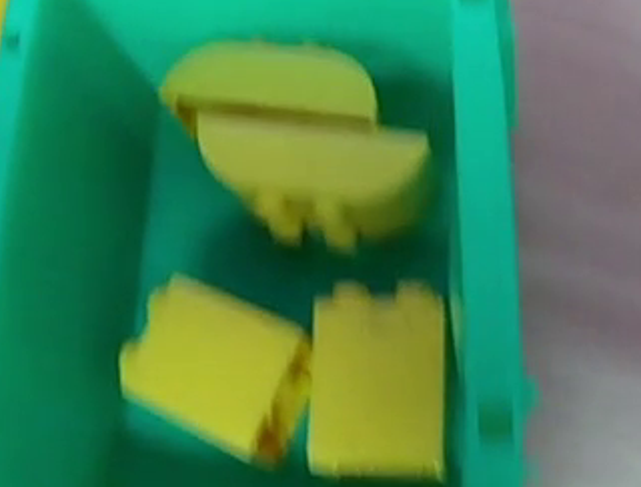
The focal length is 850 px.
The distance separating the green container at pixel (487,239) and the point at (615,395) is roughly 85 millimeters.
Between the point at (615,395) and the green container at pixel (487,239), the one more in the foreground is the green container at pixel (487,239).
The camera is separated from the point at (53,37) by 203 millimeters.
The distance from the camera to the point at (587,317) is 220 millimeters.
